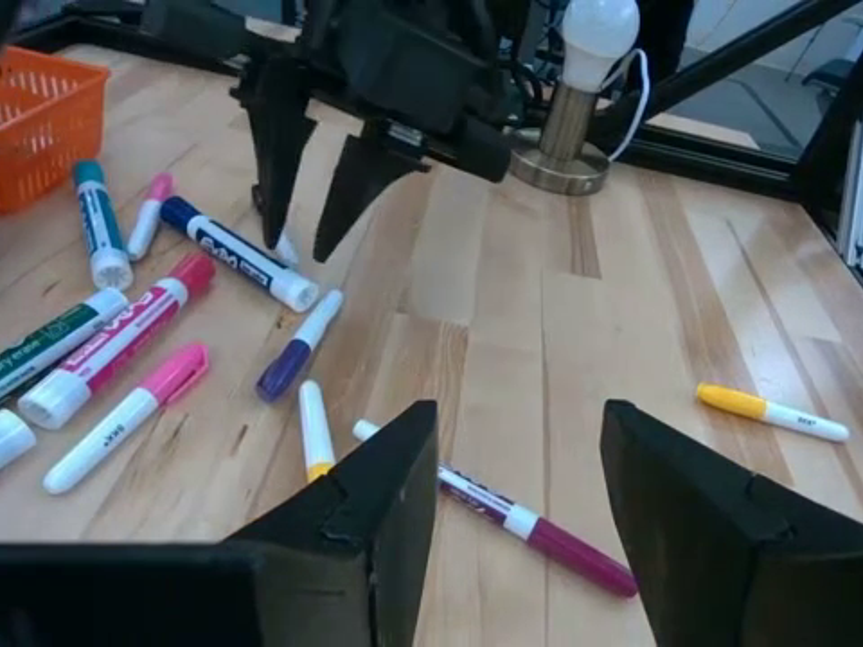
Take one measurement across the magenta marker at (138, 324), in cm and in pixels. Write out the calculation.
Real size ≈ 11.8 cm
Edge pixels: (33, 419), (210, 261)
Size in pixels = √((210 − 33)² + (419 − 261)²) = 237 px
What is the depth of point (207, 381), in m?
0.274
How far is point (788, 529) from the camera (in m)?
0.061
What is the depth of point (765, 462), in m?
0.305
